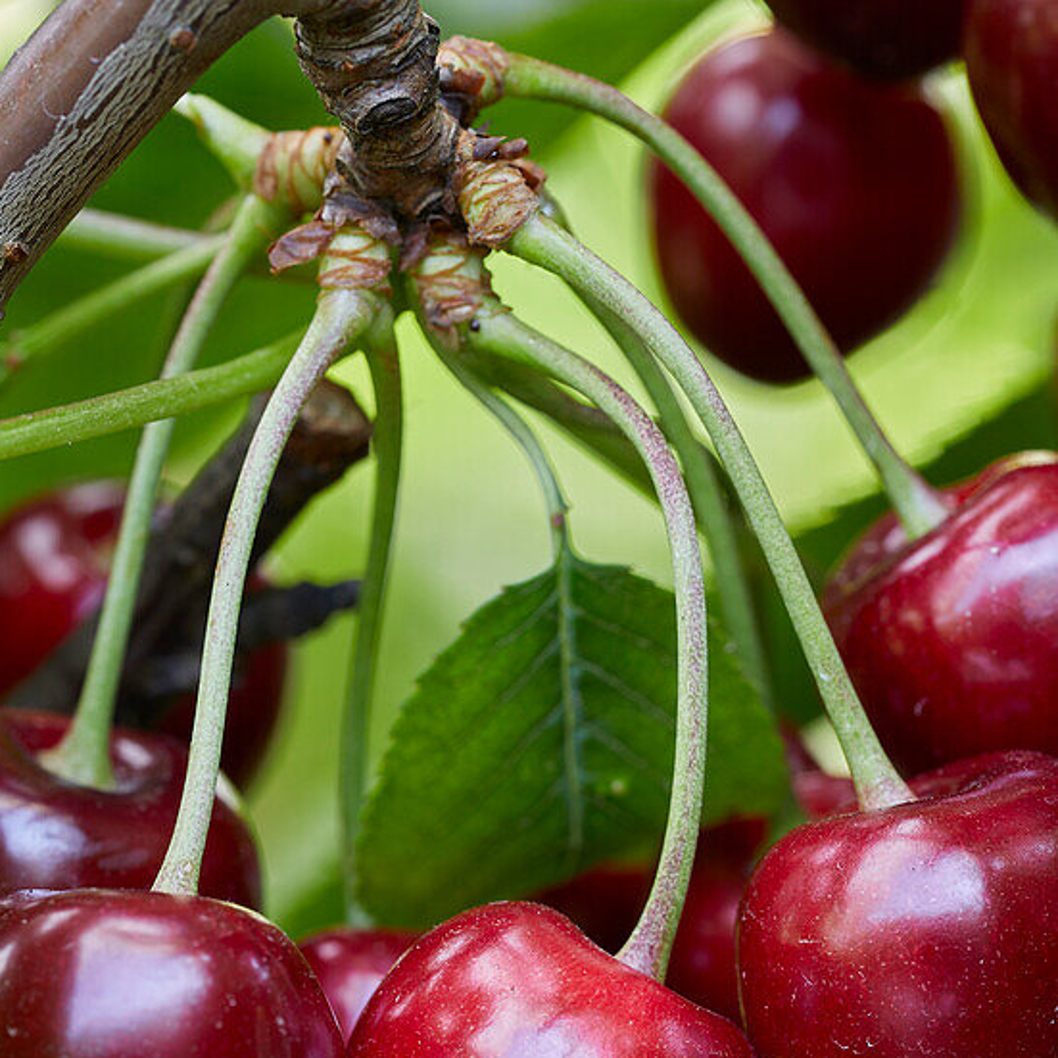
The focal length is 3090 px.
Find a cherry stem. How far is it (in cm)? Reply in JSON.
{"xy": [688, 623], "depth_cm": 17.0}
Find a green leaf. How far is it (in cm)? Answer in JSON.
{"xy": [550, 745], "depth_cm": 19.2}
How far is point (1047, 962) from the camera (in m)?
0.162
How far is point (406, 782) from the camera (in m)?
0.189
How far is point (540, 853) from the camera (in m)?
0.195
